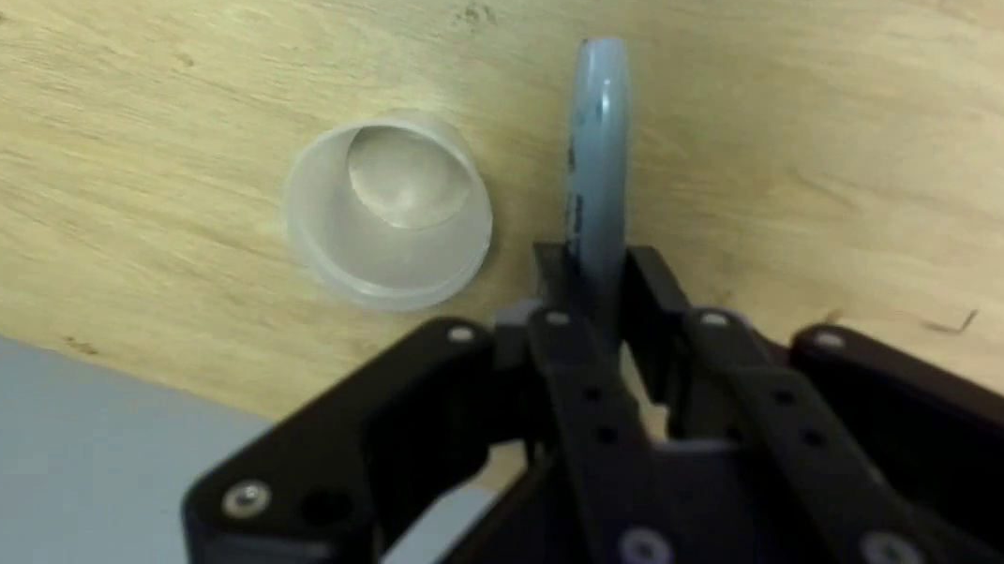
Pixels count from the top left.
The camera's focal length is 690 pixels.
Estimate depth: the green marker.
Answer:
0.154 metres
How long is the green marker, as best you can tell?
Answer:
0.059 metres
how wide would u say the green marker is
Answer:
0.013 metres
